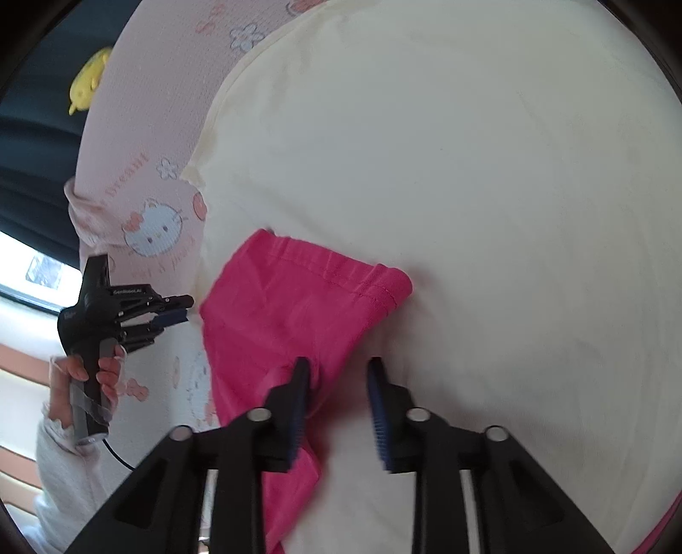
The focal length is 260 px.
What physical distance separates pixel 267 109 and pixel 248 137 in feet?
0.159

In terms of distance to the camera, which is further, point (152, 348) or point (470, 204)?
point (152, 348)

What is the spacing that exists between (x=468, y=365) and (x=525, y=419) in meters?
0.034

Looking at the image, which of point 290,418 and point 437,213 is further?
point 437,213

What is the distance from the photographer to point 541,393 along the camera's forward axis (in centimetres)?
7.0

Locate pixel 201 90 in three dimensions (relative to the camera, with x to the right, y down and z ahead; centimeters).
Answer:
(-22.3, -32.1, 27.9)

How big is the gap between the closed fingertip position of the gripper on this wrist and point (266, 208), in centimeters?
17.2

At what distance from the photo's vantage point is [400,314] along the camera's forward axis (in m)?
0.119

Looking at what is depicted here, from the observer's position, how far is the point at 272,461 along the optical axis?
62 mm

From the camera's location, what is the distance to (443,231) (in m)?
0.112

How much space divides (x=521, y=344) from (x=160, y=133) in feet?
1.823

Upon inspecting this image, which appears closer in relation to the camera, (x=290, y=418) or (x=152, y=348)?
(x=290, y=418)

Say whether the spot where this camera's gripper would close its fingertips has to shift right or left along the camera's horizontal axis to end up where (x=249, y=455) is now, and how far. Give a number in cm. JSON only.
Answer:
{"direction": "left", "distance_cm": 2.6}

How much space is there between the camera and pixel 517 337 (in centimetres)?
8.1

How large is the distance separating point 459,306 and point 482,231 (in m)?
0.034

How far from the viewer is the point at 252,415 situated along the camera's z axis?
0.238ft

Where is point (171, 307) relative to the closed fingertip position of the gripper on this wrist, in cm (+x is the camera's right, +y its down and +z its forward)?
(-19.4, -1.8, 12.1)

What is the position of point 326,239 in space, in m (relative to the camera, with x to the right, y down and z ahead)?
(-0.009, -0.033, 0.165)

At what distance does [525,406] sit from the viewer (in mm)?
72

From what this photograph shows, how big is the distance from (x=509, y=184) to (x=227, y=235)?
11.62 inches

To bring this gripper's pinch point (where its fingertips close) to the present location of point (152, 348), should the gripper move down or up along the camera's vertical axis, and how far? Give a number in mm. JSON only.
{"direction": "down", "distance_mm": 82}

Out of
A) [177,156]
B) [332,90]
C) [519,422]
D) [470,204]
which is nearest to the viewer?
[519,422]

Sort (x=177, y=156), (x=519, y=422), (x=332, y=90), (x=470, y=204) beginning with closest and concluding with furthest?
1. (x=519, y=422)
2. (x=470, y=204)
3. (x=332, y=90)
4. (x=177, y=156)

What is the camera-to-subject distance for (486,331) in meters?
0.090

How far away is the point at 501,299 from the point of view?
0.089 meters

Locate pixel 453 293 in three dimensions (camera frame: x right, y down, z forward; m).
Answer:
(0.047, 0.001, 0.103)
